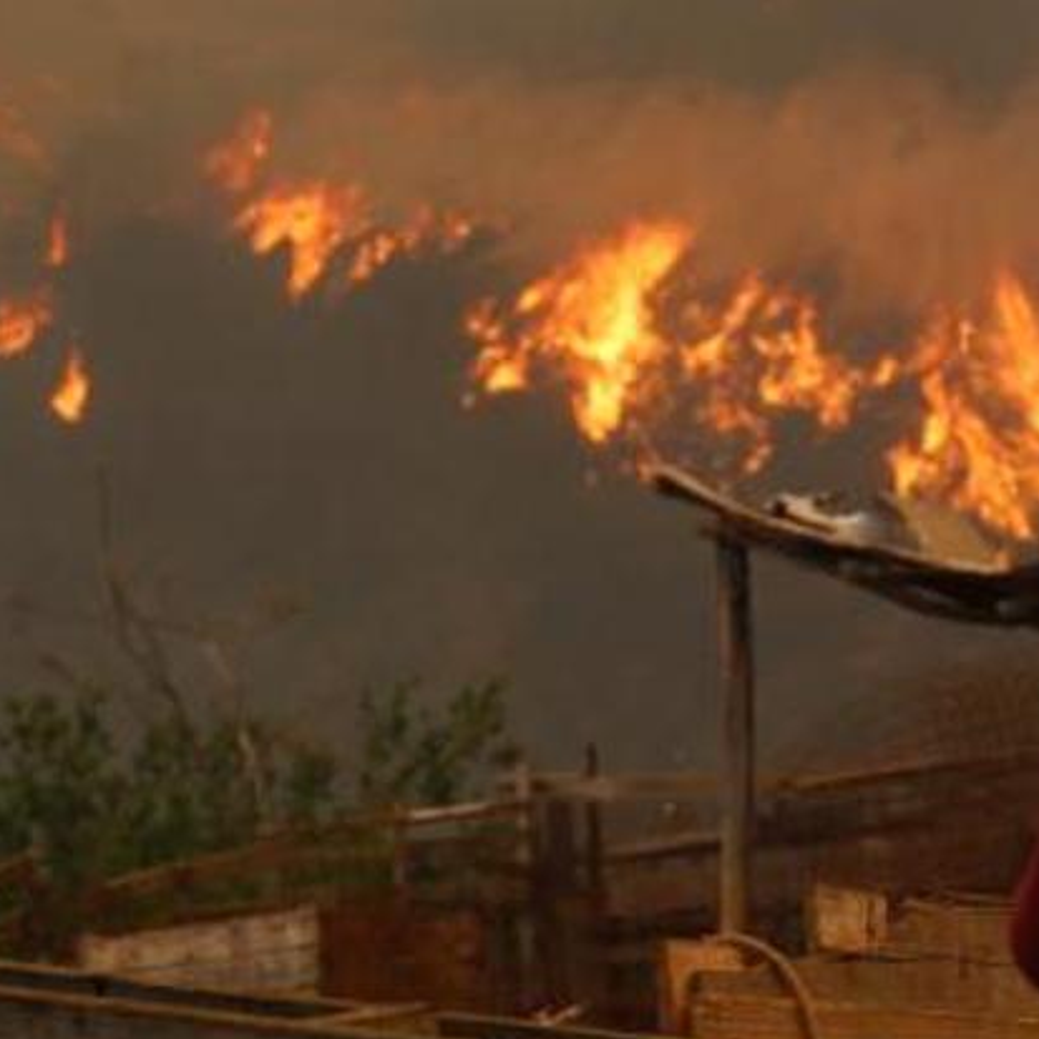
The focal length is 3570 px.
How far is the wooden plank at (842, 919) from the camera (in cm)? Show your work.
Opposite edges: (805, 919), (890, 919)
Physical size ~ 27.9 cm
Size in pixels = 890 - 805 = 85 px
Depth = focal length * physical size / size in pixels = 3570 * 27.9 / 85 = 1171.8 cm
